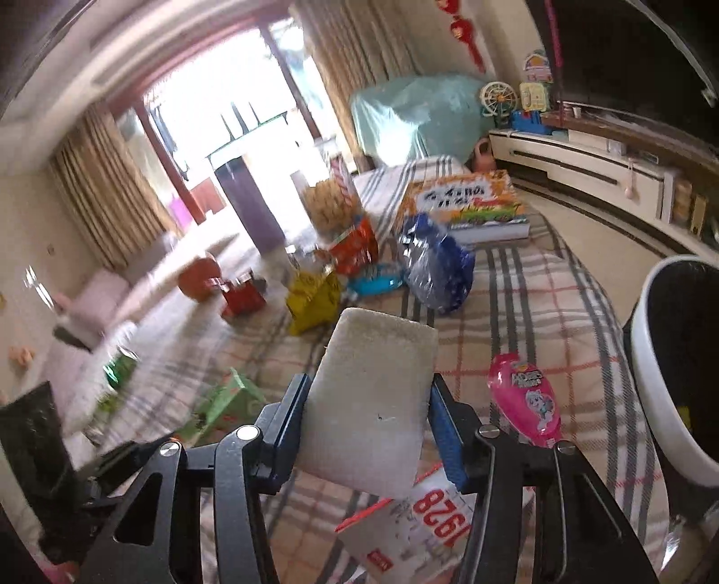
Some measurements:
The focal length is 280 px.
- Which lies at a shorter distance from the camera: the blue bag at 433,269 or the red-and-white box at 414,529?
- the red-and-white box
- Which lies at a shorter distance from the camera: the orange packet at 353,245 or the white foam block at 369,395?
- the white foam block
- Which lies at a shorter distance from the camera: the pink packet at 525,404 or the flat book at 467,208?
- the pink packet
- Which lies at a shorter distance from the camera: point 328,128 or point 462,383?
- point 462,383
